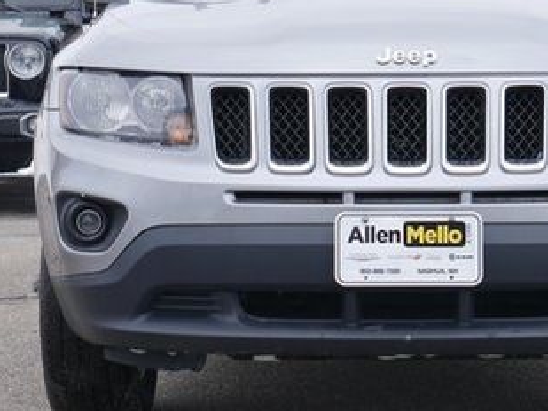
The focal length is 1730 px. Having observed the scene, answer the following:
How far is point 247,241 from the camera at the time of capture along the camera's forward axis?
3.62 m

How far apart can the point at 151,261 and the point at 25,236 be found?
6.09m

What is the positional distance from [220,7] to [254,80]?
1.40 ft

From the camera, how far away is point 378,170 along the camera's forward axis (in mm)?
3601

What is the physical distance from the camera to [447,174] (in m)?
3.59

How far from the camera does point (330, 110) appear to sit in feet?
12.0

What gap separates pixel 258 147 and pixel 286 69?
0.18 meters

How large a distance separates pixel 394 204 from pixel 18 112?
7.10m

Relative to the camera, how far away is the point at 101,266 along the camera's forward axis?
3.79 meters

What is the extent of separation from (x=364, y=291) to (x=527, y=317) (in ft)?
1.19

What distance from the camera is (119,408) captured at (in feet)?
14.6

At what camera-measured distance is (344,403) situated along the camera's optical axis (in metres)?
4.77

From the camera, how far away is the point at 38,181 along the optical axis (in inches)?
159

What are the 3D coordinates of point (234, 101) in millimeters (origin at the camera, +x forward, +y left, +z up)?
(3747, 84, 224)

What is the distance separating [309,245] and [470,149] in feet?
1.31

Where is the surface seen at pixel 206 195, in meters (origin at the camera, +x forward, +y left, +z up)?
(3.66, 0.14, 0.02)

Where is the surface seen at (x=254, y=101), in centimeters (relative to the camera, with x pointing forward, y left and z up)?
(368, 4, 22)

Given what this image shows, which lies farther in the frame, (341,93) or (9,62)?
(9,62)

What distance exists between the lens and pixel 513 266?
355 cm
